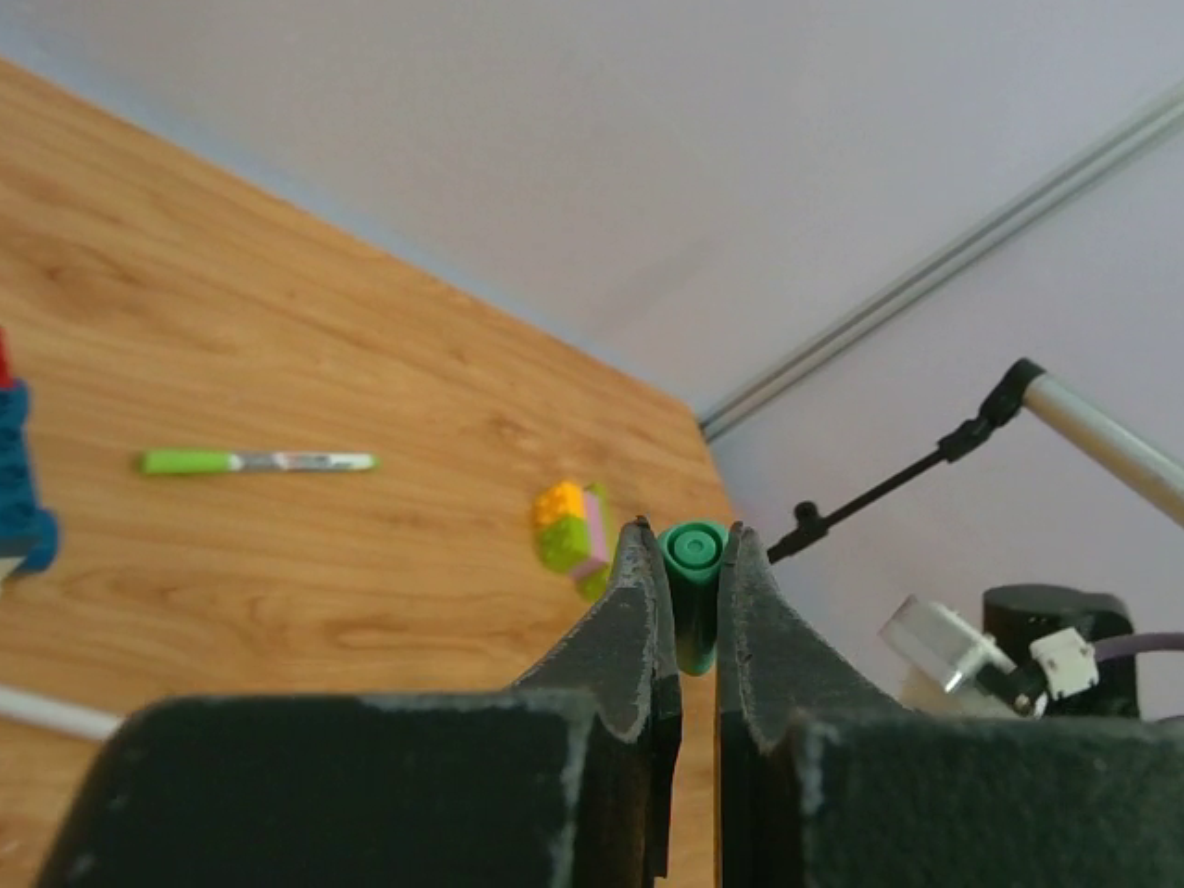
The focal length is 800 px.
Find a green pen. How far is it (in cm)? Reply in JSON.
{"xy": [162, 460], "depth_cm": 38.5}
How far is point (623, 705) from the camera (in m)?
0.071
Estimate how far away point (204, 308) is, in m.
0.469
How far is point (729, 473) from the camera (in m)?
1.037
